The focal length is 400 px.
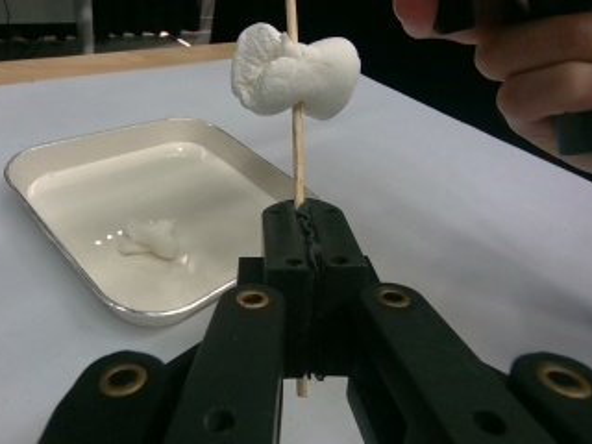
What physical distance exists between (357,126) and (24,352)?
35.6 centimetres

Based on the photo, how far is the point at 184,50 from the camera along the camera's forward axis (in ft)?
1.717

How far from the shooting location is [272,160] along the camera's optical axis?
1.077 ft

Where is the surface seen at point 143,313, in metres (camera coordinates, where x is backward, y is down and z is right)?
(-0.166, 0.039, -0.065)

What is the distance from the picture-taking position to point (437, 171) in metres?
0.391

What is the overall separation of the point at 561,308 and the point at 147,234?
0.879 ft

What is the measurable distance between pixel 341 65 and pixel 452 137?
0.361 m

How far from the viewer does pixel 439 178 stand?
1.250 feet

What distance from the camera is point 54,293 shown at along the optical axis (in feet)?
0.591

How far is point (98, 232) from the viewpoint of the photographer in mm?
215

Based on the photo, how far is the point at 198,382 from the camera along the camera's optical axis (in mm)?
53

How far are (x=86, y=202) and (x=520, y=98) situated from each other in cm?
22.9

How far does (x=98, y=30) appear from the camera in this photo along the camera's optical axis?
2004 millimetres

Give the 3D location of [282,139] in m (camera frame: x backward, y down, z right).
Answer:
(-0.359, -0.073, -0.013)

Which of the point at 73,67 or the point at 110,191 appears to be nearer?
the point at 110,191

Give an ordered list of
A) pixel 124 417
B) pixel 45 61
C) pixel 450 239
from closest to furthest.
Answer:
pixel 124 417
pixel 450 239
pixel 45 61

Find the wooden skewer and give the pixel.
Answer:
(296, 156)

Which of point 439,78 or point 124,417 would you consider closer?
point 124,417
